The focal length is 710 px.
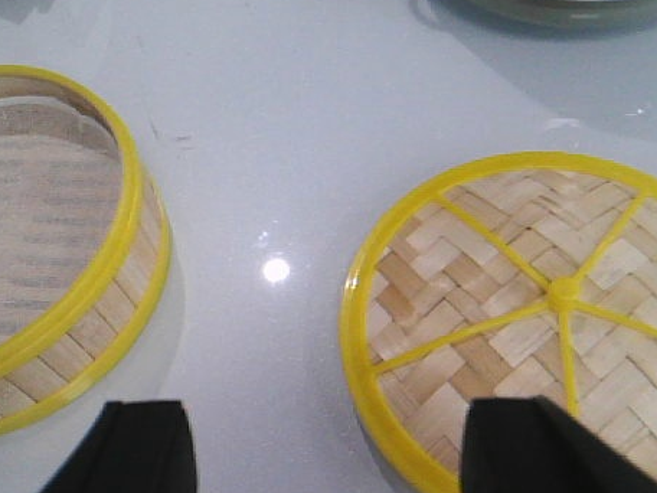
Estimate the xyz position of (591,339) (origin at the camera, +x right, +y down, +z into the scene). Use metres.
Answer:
(0.125, 0.044, 0.342)

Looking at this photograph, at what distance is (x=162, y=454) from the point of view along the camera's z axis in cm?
9.1

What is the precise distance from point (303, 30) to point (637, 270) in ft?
0.98

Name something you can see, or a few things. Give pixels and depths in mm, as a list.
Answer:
- woven bamboo lid (561,320): 346 mm

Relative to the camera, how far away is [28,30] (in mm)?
562

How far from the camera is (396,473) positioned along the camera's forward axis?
35.3 centimetres

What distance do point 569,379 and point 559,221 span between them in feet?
0.30

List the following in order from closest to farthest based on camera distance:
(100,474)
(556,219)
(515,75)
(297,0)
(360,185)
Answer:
(100,474) → (556,219) → (360,185) → (515,75) → (297,0)

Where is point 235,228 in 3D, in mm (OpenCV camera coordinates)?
(-58, -11, 442)

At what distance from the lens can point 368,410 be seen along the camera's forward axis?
35.3cm

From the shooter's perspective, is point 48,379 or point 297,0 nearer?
point 48,379

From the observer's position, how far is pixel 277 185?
1.501 feet

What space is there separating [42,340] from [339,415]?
0.503 ft

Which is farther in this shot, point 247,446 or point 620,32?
point 620,32

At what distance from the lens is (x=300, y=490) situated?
0.35 m

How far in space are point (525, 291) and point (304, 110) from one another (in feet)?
0.69

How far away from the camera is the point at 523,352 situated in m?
0.34

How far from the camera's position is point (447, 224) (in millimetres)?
397
